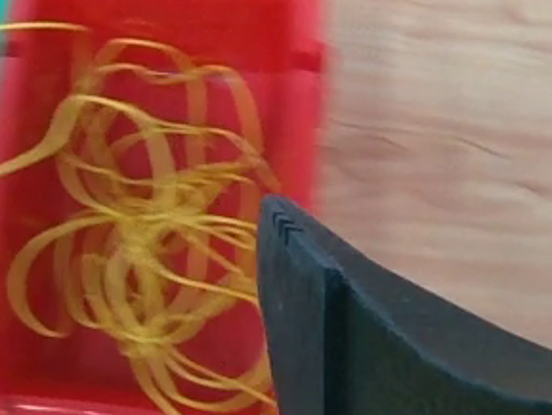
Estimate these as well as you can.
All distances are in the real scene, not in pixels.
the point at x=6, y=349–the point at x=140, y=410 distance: 5 centimetres
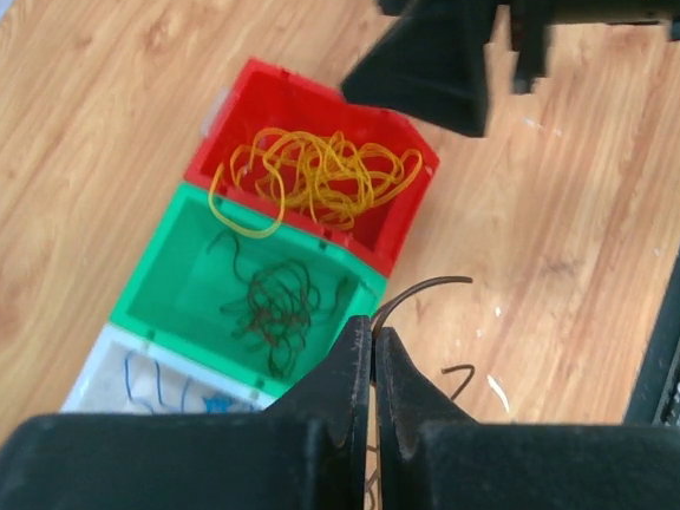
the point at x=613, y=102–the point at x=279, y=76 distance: 33 centimetres
